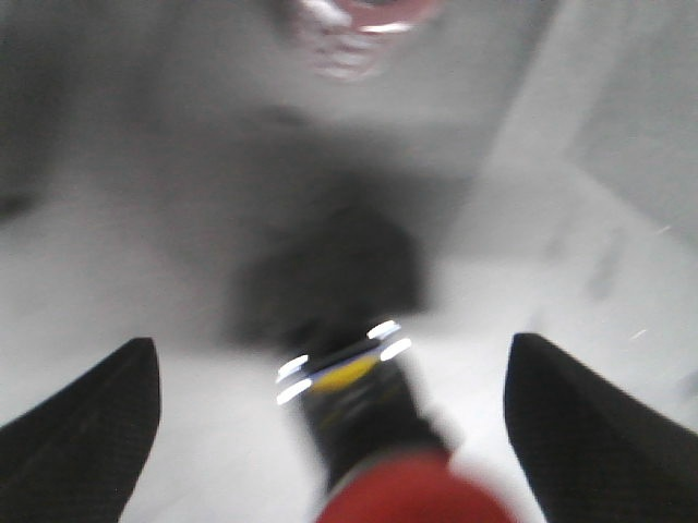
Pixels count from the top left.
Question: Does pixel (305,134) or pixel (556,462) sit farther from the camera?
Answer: pixel (305,134)

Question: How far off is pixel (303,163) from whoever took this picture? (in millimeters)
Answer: 152

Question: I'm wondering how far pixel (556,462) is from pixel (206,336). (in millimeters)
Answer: 95

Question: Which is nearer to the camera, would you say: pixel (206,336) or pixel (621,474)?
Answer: pixel (621,474)

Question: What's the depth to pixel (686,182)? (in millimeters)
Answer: 169

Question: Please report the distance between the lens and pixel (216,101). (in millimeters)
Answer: 147

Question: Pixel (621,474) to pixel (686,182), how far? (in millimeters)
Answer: 124

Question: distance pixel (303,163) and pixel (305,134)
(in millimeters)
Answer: 8

